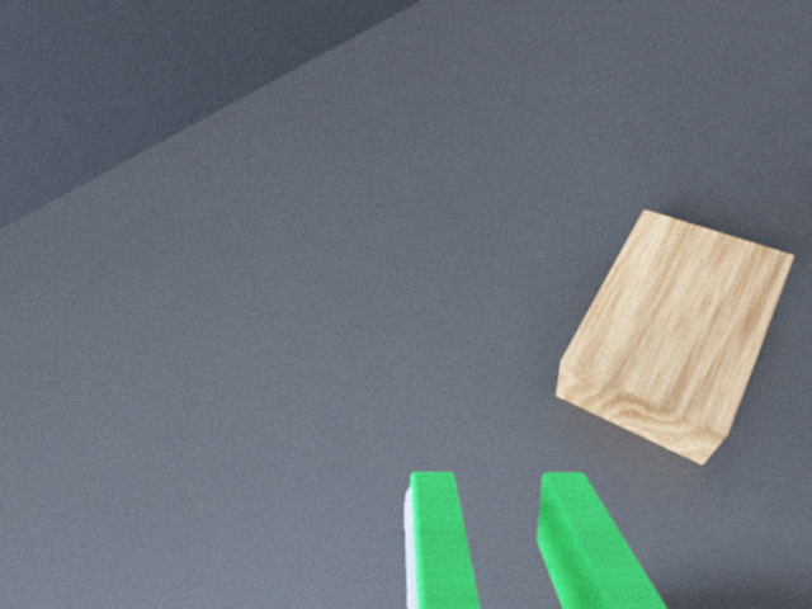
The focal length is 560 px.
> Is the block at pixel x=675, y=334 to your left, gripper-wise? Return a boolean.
false
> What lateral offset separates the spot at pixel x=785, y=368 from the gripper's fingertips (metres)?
right by 0.088 metres
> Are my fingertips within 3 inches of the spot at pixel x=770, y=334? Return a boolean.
false
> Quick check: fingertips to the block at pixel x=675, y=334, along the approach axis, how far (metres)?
about 0.052 metres
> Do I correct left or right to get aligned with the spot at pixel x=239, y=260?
left
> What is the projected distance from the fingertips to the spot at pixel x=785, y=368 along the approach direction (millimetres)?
about 60 millimetres
